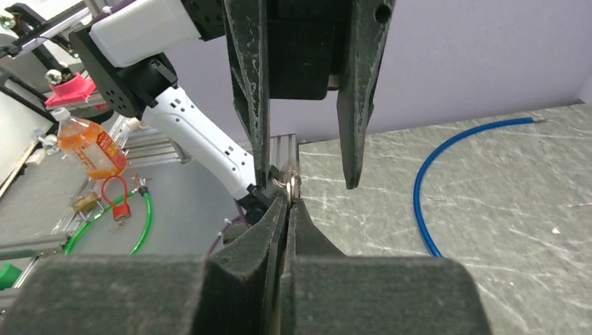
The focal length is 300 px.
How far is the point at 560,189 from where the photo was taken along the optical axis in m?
0.56

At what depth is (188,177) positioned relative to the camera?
755 millimetres

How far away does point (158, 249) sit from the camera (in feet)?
2.00

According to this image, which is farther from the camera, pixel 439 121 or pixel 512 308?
pixel 439 121

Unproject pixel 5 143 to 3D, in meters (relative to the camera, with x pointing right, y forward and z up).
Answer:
(-2.236, 2.270, 0.172)

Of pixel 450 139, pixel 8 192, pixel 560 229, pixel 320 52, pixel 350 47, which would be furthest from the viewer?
pixel 8 192

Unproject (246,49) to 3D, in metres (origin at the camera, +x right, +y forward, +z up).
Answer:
(-0.026, 0.141, 0.054)

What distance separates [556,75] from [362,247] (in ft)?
2.07

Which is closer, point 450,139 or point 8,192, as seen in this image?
point 450,139

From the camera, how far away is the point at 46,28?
2.103 ft

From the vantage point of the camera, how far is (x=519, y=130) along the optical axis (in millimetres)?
685

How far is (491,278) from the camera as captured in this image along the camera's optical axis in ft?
1.54

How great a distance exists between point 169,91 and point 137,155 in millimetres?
510

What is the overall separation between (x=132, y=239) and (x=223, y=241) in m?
0.21

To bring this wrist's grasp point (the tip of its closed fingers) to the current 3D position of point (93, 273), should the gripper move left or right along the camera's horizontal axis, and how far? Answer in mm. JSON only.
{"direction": "left", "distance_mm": 17}

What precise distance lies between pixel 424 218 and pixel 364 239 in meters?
0.12

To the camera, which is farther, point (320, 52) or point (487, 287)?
point (487, 287)

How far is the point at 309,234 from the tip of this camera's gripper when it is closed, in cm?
5.6

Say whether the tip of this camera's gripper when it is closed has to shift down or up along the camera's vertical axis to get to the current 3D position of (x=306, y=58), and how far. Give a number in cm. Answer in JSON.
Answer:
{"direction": "up", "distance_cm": 8.3}

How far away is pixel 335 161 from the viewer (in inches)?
28.12

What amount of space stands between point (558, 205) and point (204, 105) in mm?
756

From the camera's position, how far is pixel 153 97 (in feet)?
1.41

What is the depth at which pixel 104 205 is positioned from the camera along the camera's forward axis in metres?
0.73

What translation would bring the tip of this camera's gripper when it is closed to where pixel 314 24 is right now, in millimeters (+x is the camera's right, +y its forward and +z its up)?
(13, 19, 98)

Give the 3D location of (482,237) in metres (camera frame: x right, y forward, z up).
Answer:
(0.311, 0.518, -0.123)

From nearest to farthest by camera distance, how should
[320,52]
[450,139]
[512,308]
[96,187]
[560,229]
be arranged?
[320,52] → [512,308] → [560,229] → [450,139] → [96,187]

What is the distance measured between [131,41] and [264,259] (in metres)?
0.37
